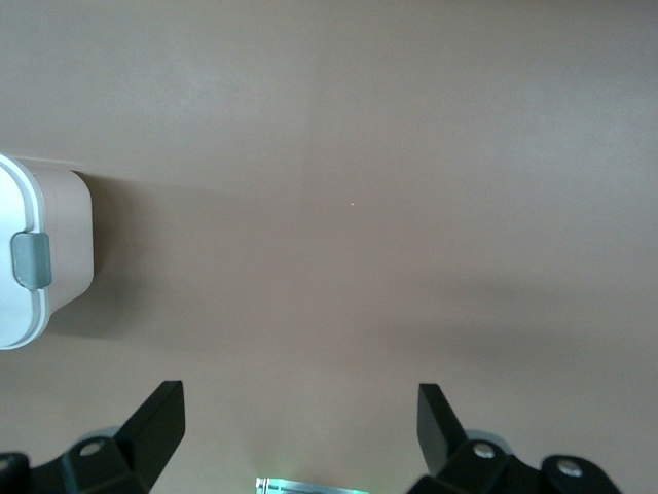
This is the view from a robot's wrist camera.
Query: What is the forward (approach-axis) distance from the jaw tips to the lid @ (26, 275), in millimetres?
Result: 269
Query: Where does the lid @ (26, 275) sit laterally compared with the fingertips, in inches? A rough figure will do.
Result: left by 13
